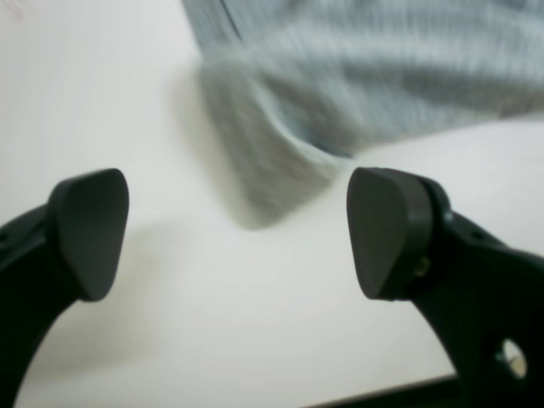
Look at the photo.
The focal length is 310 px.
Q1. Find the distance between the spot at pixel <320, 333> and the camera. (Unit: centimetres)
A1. 22.1 cm

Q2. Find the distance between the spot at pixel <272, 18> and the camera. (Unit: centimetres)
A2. 19.7 cm

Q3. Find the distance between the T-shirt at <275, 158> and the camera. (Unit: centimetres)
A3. 20.8 cm

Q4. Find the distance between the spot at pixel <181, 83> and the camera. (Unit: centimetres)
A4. 20.8 cm

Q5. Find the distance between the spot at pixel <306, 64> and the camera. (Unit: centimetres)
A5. 19.9 cm

